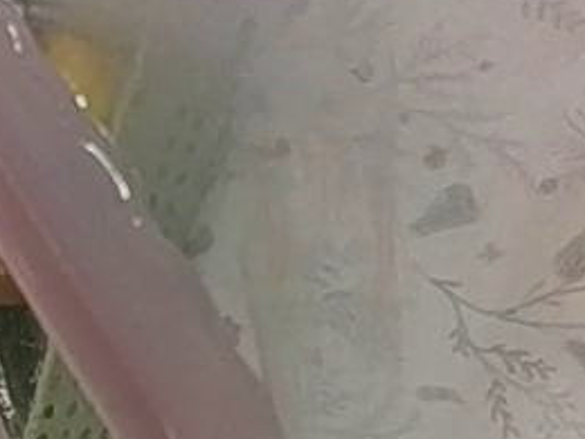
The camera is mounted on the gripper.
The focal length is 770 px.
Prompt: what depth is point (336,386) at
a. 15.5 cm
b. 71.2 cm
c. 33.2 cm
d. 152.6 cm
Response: c

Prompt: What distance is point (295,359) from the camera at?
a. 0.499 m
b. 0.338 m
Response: b

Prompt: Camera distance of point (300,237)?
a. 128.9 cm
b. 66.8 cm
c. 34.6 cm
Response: c

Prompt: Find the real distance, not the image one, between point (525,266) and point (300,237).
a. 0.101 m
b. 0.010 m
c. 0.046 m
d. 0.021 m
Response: a

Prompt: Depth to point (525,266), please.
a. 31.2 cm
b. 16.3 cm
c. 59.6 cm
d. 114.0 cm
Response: a

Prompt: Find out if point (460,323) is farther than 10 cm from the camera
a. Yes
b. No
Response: a

